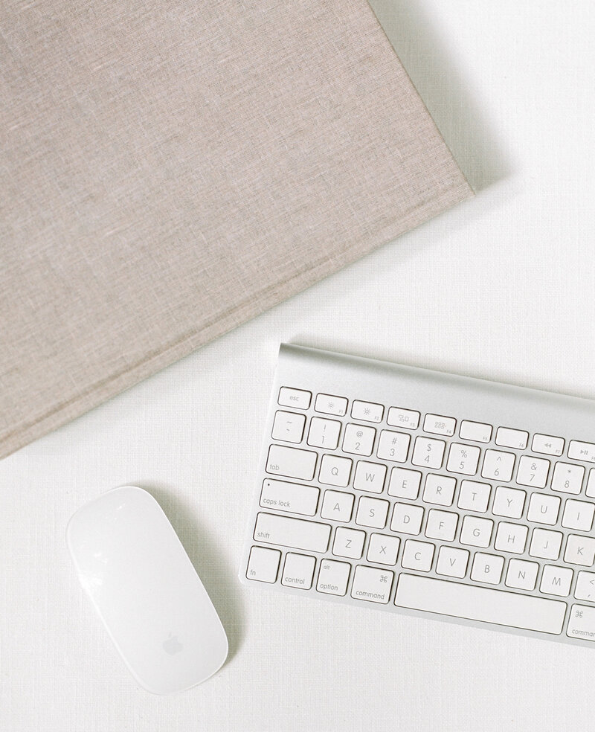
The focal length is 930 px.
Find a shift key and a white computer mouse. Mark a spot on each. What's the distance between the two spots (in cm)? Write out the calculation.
Shift key: pixel (291, 533), depth ≈ 49.6 cm
White computer mouse: pixel (146, 590), depth ≈ 49.2 cm
Offset across the image ≈ 8.2 cm
Depth offset = 49.6 - 49.2 = 0.4 cm
Straight-line distance = sqrt(offset across the image^2 + depth offset^2) = sqrt(8.2^2 + 0.4^2) = 8.2 cm
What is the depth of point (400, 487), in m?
0.496
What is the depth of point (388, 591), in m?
0.499
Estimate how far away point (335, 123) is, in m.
0.470
